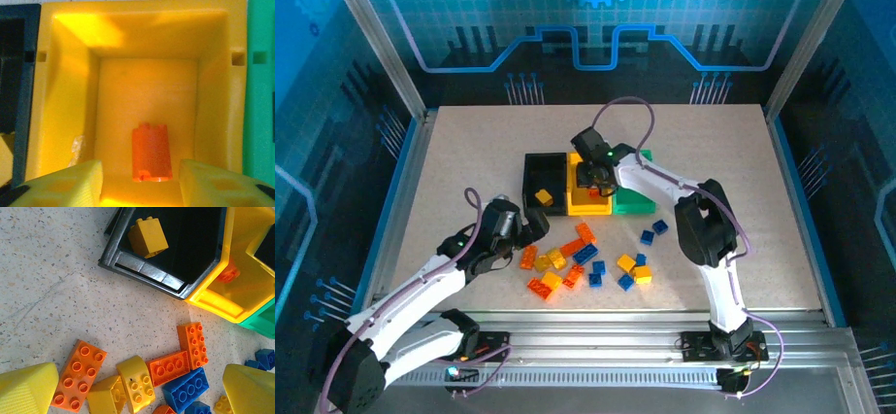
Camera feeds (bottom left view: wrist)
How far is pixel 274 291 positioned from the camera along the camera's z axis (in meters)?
0.24

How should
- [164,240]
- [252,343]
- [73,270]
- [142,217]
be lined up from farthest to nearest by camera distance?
[252,343]
[142,217]
[164,240]
[73,270]

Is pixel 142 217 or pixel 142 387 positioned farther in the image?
pixel 142 217

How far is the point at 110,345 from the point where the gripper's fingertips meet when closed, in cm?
11.4

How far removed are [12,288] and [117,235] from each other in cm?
11.4

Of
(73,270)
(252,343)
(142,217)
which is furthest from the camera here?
(252,343)

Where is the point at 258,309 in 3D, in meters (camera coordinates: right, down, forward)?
(0.187, -0.001, 0.256)

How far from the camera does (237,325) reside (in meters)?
0.32

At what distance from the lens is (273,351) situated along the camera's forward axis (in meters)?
0.33

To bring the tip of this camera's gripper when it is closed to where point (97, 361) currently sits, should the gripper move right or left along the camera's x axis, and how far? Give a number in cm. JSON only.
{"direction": "left", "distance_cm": 4.2}

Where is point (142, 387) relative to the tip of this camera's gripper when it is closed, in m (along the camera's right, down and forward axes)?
(0.005, 0.056, 0.102)

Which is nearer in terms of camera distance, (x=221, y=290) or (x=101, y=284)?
(x=101, y=284)

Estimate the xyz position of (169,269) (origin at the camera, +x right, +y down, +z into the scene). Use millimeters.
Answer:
(47, -60, 247)

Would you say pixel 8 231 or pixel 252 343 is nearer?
pixel 8 231

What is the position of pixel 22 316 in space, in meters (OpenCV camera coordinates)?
(-0.113, 0.006, 0.162)

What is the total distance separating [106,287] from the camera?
205mm

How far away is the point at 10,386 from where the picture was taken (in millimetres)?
65

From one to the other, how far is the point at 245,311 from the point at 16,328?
300 millimetres

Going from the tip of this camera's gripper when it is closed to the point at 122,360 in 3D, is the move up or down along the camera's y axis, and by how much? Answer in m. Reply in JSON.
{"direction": "down", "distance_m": 0.028}

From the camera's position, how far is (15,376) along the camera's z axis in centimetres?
7.3

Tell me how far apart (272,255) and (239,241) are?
16.3 cm

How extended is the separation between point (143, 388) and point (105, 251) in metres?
0.16

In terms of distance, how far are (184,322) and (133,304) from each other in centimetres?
9.1

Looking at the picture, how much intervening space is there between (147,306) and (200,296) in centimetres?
7.0

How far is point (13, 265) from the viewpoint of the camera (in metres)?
0.16

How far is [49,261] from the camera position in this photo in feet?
0.58

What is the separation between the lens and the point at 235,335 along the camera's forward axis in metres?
0.32
